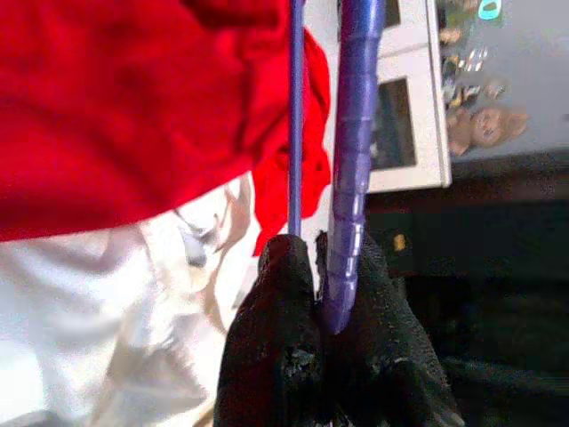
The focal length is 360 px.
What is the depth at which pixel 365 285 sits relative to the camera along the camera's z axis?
6.8 centimetres

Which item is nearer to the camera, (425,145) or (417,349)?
(417,349)

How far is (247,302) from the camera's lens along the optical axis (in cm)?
7.0

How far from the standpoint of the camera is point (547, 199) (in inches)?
35.54

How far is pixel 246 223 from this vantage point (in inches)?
9.80

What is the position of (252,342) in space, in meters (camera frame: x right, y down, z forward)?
(-0.006, 0.023, 0.060)

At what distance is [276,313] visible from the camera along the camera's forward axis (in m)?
0.062

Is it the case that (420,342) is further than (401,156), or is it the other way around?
(401,156)

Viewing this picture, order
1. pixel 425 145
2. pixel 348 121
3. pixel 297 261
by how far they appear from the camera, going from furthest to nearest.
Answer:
pixel 425 145
pixel 297 261
pixel 348 121

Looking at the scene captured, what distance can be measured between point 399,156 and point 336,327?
97.5 centimetres

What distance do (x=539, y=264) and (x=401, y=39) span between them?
2.254 ft

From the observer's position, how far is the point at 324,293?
0.205 feet

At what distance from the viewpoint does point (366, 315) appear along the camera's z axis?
62mm

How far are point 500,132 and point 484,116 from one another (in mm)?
64

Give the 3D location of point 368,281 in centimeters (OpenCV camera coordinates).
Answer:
(1.6, 1.4, 6.9)

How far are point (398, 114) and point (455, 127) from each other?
0.936ft

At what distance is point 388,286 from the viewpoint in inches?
2.75

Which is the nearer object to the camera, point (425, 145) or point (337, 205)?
point (337, 205)

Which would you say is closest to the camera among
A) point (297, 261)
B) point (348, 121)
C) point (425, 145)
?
point (348, 121)

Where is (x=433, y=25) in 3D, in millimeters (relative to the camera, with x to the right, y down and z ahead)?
(359, -443, 862)

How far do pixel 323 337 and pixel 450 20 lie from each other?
3.982 ft

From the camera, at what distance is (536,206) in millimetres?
907

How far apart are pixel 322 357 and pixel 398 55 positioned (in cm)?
97.4
